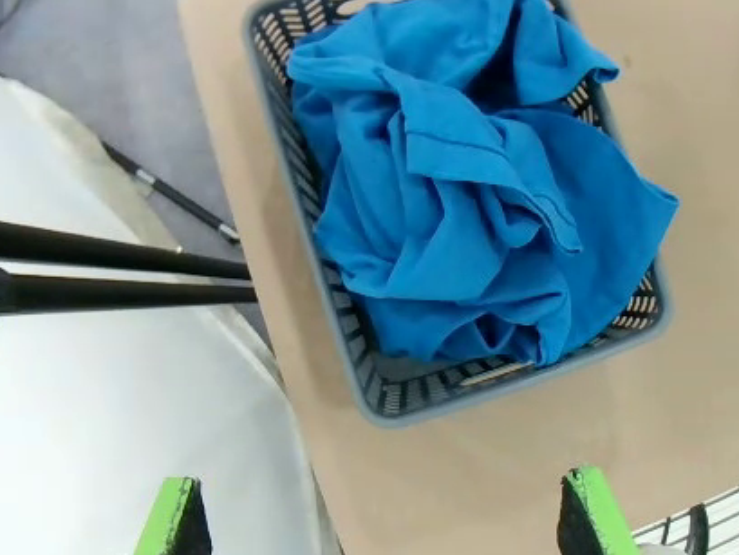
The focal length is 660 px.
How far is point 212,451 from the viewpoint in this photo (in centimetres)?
92.7

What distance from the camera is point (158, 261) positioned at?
1.984ft

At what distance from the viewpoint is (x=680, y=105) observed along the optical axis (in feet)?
1.76

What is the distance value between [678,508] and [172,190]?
122.8 cm

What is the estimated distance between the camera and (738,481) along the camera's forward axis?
529 millimetres

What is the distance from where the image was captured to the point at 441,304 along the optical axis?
0.42 meters

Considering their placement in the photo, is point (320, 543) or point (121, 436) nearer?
point (121, 436)

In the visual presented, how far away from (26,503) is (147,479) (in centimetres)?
20.0

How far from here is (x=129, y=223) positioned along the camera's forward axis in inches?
56.76

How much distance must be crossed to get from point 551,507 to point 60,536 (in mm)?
466

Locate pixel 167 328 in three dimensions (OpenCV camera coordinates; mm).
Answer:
(-348, 84, 1092)

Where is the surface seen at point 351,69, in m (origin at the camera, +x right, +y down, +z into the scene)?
(-0.011, -0.119, 0.365)

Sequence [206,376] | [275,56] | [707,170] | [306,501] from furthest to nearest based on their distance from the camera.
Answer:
[306,501] → [206,376] → [707,170] → [275,56]

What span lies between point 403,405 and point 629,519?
25.9cm

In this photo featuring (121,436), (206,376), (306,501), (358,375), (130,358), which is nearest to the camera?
(358,375)

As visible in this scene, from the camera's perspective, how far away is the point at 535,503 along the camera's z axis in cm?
53.5

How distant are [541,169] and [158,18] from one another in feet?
4.48

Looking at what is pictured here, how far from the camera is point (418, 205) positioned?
374mm

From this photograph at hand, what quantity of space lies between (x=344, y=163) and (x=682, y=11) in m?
0.37

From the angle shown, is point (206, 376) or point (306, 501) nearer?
point (206, 376)

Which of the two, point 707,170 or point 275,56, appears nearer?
point 275,56

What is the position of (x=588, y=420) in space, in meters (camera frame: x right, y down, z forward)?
(0.187, 0.123, 0.535)

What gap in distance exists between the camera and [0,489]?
0.54 meters
